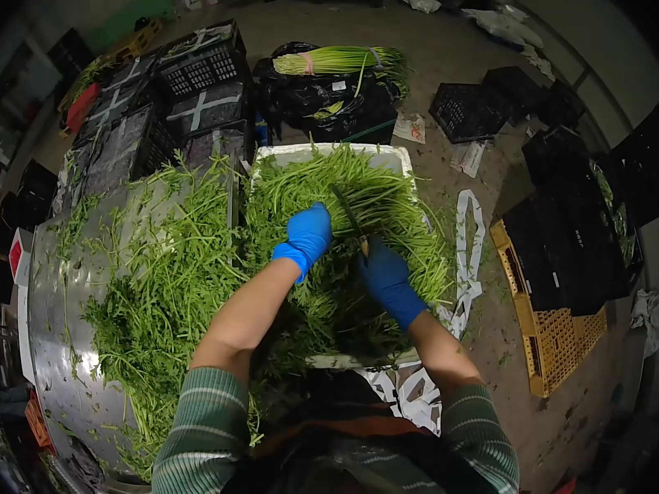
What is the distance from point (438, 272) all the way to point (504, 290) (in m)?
1.13

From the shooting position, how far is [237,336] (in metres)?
0.27

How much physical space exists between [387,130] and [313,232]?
1145 millimetres

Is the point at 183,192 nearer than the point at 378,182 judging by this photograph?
No

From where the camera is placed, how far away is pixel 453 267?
133.1cm

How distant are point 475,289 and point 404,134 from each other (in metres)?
1.10

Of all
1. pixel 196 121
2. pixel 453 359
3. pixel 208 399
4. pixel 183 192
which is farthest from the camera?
pixel 196 121

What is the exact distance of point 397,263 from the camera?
1.270 ft

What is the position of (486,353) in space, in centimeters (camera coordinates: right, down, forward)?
(92.8, 61.7, 117.3)

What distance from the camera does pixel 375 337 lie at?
57.4 centimetres

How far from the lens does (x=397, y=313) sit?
358 millimetres

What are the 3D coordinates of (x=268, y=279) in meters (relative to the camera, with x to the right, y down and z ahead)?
(-0.079, 0.041, 0.319)

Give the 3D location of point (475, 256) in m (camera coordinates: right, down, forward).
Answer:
(0.876, 0.053, 1.330)

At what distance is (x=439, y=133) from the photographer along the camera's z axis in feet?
5.10

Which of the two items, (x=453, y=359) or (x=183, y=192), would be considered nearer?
(x=453, y=359)

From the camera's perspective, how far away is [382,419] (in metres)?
0.26

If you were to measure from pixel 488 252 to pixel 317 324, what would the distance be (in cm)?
127.2

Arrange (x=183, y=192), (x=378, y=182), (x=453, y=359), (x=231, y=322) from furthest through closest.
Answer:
(x=183, y=192)
(x=378, y=182)
(x=453, y=359)
(x=231, y=322)

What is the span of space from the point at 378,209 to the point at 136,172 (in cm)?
83.3

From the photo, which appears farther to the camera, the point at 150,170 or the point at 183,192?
the point at 150,170

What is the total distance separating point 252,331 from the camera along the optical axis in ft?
0.94

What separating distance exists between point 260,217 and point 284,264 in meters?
0.31

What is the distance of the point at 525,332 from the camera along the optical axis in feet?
3.85
